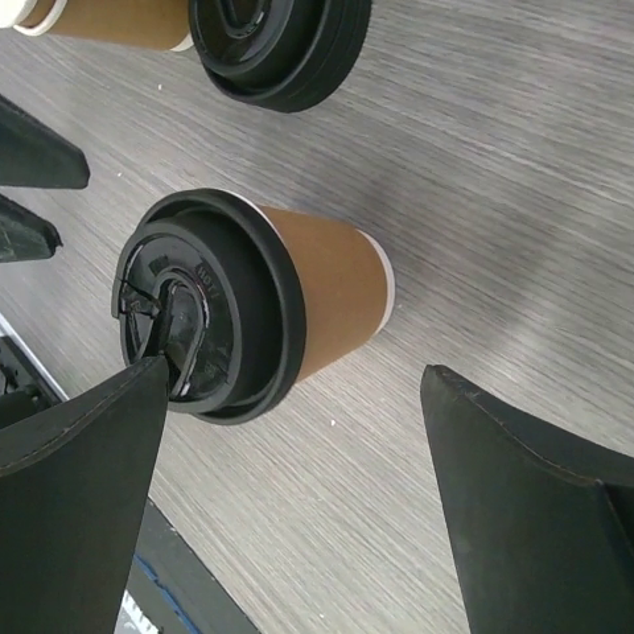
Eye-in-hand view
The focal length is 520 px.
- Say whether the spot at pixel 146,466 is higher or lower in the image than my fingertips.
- In the image, the spot at pixel 146,466 appears lower than the fingertips.
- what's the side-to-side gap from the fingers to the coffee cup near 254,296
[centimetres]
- That's 1.3 cm to the left.
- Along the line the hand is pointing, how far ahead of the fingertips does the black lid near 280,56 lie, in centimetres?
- The black lid near 280,56 is 15.3 cm ahead.
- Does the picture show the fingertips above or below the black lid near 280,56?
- In the picture, the fingertips are below the black lid near 280,56.
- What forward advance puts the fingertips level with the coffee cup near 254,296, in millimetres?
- Approx. 29 mm.
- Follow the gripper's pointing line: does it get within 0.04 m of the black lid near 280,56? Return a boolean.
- True
